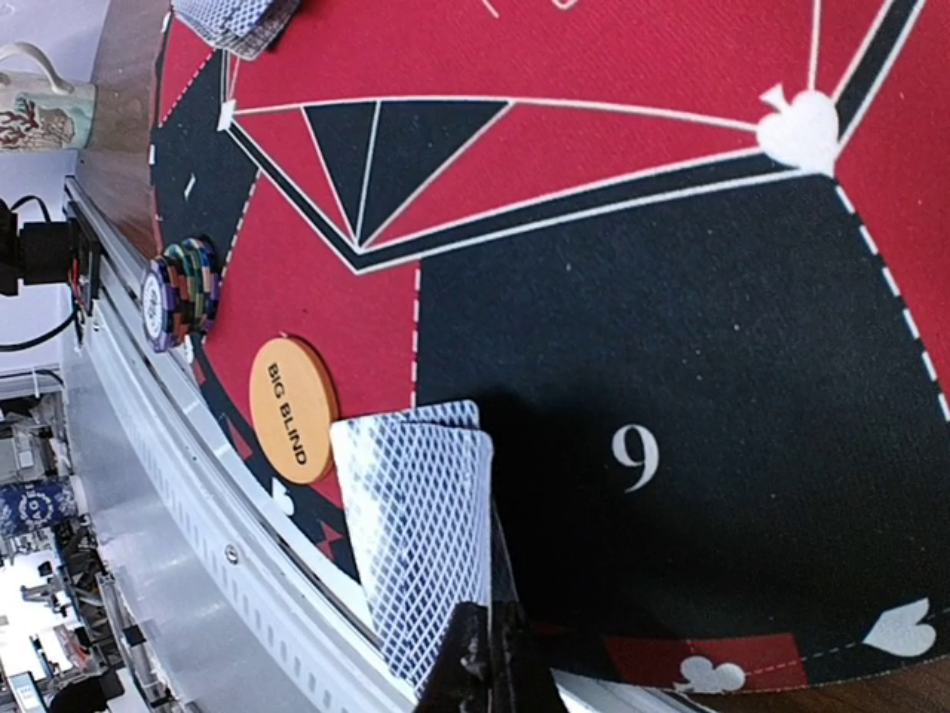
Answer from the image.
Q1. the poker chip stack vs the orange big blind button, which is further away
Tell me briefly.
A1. The poker chip stack.

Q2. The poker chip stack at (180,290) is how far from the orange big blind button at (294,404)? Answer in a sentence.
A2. That's roughly 77 mm.

